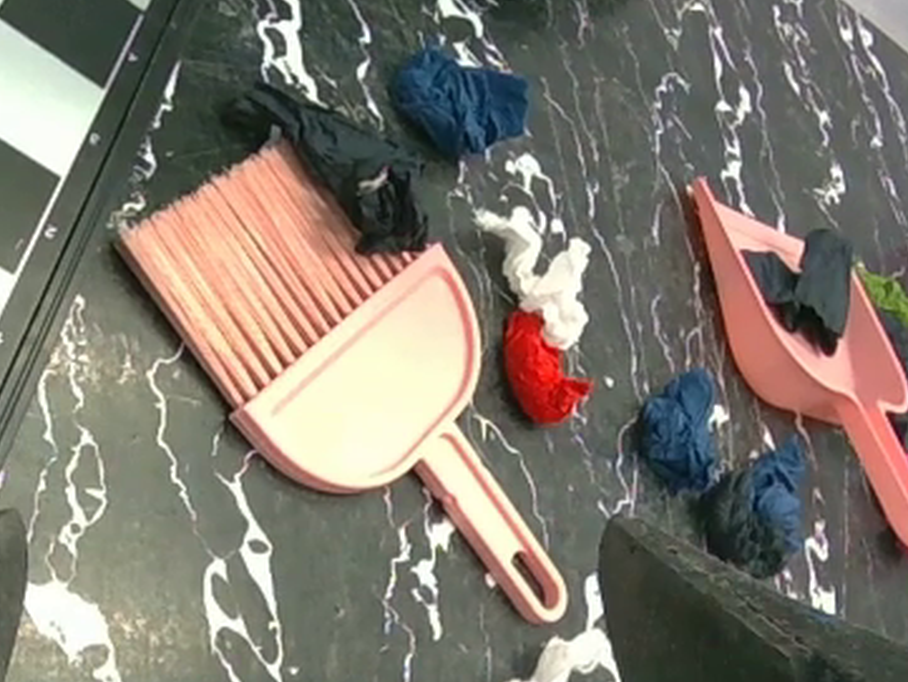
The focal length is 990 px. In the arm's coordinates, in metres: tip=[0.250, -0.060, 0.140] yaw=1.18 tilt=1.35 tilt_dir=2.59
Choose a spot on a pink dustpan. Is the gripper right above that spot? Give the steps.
Pink dustpan: at (831, 393)
Spot straight below the gripper: (9, 663)
Gap right in the image: about 0.377 m
Gap up in the image: about 0.168 m
Image right, in the arm's axes = (cos(yaw), sin(yaw)) = (cos(1.18), sin(1.18)) = (0.381, 0.925)
Image up, in the arm's axes = (-sin(yaw), cos(yaw)) = (-0.925, 0.381)
Move = gap right * image right + gap up * image up = 0.377 * (0.381, 0.925) + 0.168 * (-0.925, 0.381) = (-0.012, 0.413) m
Target = tip + move = (0.250, -0.060) + (-0.012, 0.413) = (0.238, 0.353) m
Distance to move = sqrt((-0.012)^2 + 0.413^2) = 0.413 m
Lined up (within 0.02 m)? 0.413 >= 0.02, so no
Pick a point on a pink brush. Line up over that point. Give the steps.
Pink brush: at (338, 351)
Spot straight below the gripper: (9, 663)
Gap right in the image: about 0.091 m
Gap up in the image: about 0.110 m
Image right, in the arm's axes = (cos(yaw), sin(yaw)) = (cos(1.18), sin(1.18)) = (0.381, 0.925)
Image up, in the arm's axes = (-sin(yaw), cos(yaw)) = (-0.925, 0.381)
Move = gap right * image right + gap up * image up = 0.091 * (0.381, 0.925) + 0.110 * (-0.925, 0.381) = (-0.067, 0.126) m
Target = tip + move = (0.250, -0.060) + (-0.067, 0.126) = (0.183, 0.066) m
Distance to move = sqrt((-0.067)^2 + 0.126^2) = 0.143 m
Lined up already (within 0.02 m)? 0.143 >= 0.02, so no
